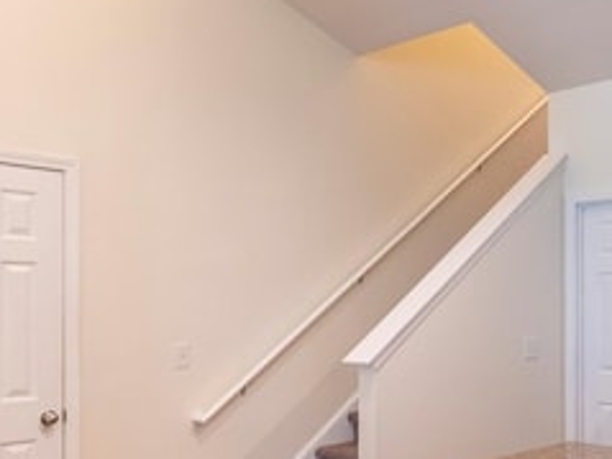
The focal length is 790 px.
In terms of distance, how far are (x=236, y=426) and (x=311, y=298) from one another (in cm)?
87

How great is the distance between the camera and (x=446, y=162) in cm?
556

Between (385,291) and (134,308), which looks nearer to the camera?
(134,308)

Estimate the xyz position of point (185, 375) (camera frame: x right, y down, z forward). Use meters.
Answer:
(-0.59, 0.76, 4.28)

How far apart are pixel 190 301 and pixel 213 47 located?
1.34 meters

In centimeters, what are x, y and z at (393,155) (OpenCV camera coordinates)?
(59, -48, 529)

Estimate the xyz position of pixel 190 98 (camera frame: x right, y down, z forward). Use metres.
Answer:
(-0.54, -0.64, 4.44)

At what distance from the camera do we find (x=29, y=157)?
3926 millimetres

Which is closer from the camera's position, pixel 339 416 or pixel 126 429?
pixel 126 429

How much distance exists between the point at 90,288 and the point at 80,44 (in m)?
1.12

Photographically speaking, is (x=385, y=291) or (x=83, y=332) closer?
(x=83, y=332)

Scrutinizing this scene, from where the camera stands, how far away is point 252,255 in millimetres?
4576

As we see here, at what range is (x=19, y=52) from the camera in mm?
3980

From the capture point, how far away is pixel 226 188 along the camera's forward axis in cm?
452

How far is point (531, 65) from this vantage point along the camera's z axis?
15.0 ft

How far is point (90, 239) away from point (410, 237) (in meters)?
2.05

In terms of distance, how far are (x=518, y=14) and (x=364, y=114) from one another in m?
1.28

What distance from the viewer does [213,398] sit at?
4.35 meters

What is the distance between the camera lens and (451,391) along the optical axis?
392 cm

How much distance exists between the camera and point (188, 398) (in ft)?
14.0

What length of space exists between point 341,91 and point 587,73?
1504mm
